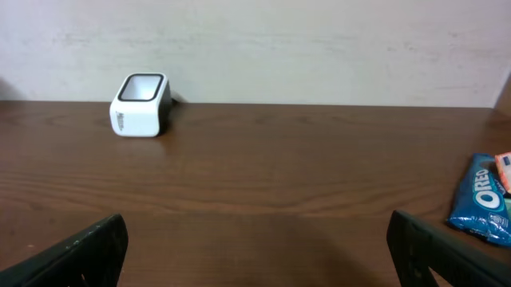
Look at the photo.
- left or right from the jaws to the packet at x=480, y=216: Right.
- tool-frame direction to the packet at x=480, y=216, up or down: Down.
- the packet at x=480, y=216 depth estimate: 0.29 meters.
